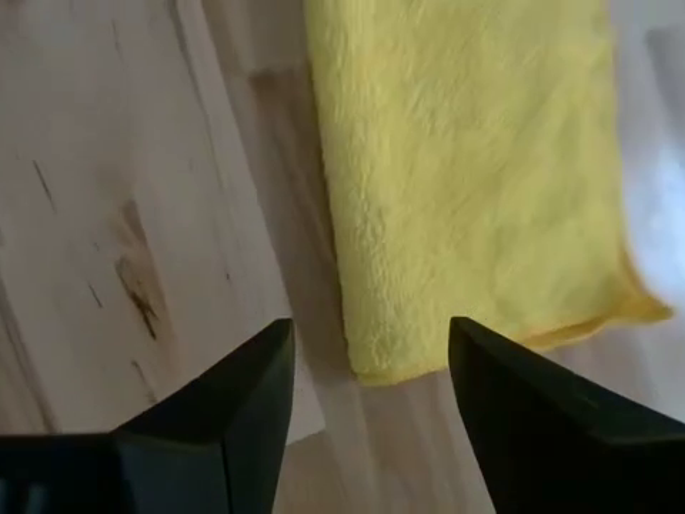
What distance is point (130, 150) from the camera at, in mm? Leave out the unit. 169
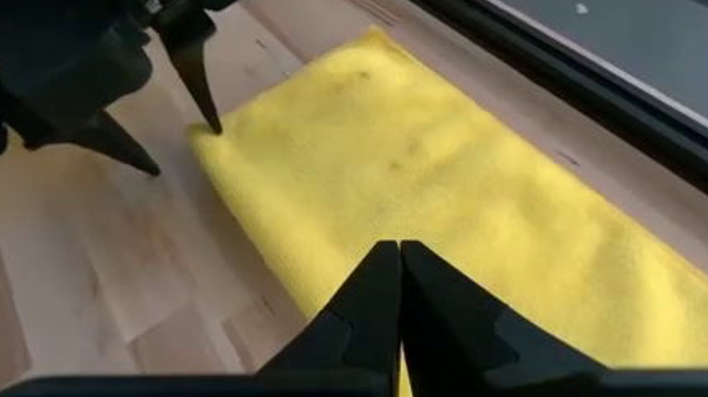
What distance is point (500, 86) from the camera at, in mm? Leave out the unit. 333
